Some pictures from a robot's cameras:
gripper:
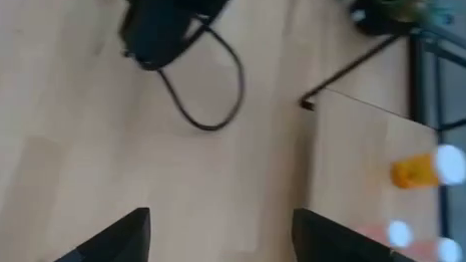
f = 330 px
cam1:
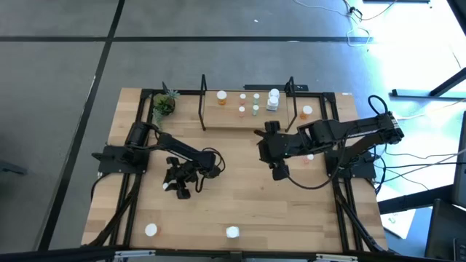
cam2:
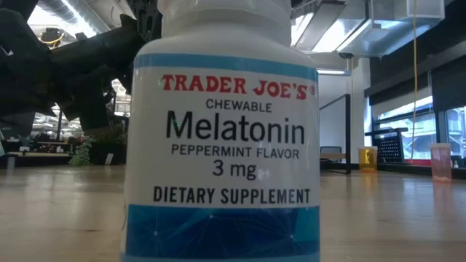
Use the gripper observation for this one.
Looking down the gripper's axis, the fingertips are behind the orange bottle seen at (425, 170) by 26.9 cm.
